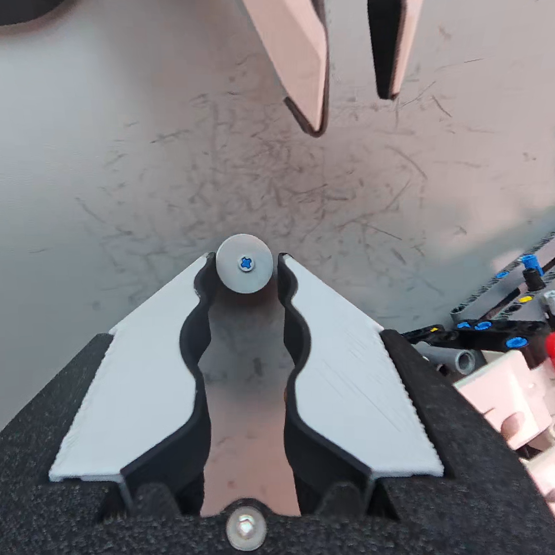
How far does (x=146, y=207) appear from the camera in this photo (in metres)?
0.15

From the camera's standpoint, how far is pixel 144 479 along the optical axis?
60mm

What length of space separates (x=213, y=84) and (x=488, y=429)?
156 millimetres

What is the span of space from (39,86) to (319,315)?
0.14 metres

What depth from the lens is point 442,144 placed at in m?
0.19

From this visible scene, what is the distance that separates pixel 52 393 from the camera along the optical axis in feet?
0.24

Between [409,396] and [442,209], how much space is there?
0.14 m

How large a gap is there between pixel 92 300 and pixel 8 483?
9.3 centimetres

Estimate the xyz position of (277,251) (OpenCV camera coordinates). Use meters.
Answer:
(-0.001, -0.011, 0.164)

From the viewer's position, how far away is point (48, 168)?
137mm

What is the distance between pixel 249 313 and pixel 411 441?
9.9 centimetres

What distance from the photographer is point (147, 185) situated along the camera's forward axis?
0.485 feet

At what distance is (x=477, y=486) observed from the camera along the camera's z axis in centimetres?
6.2

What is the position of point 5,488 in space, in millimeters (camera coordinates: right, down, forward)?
(-45, 35, 55)

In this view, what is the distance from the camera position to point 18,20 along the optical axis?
0.442ft

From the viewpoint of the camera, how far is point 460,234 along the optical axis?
7.52 inches

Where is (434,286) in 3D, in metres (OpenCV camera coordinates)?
(0.076, 0.005, 0.186)
